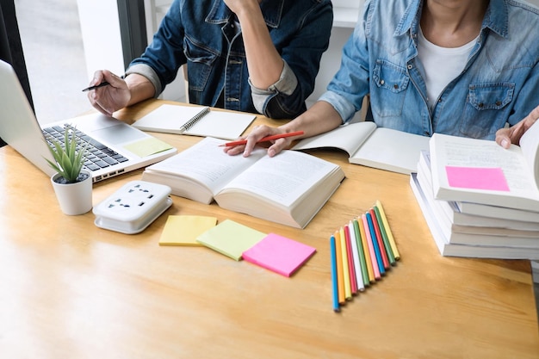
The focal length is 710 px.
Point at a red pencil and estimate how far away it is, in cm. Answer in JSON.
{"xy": [263, 139], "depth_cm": 118.5}
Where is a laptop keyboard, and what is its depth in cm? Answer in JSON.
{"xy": [91, 145], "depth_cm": 118.4}
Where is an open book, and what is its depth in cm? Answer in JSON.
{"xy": [250, 182], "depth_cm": 104.1}
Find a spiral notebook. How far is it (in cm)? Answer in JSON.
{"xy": [195, 121], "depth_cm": 133.1}
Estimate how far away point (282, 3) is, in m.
1.449
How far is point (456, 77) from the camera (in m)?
1.326
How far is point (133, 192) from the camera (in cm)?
102.7
